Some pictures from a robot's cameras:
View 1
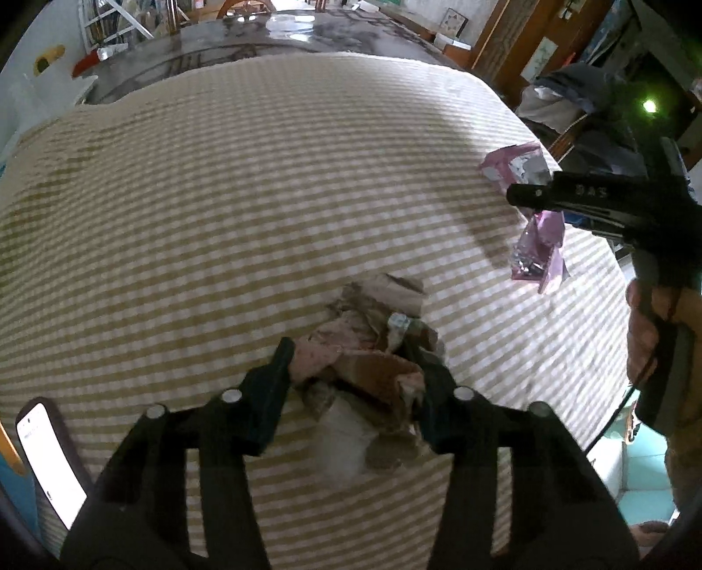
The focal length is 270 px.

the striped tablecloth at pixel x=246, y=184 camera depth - 163 millimeters
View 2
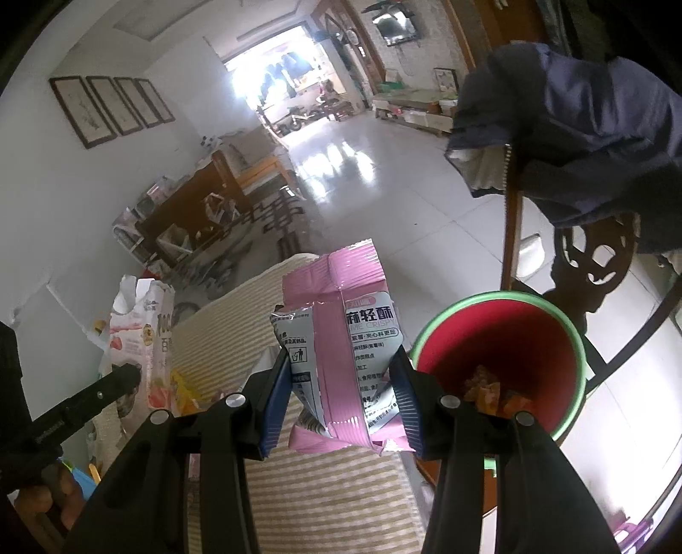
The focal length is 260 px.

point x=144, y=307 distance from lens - 154 millimeters
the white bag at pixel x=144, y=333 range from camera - 146 millimeters
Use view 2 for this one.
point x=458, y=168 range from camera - 524 millimeters
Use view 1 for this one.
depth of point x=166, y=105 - 184 millimeters
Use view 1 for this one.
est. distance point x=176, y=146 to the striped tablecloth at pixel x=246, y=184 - 83 millimeters
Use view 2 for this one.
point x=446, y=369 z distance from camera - 420 millimeters
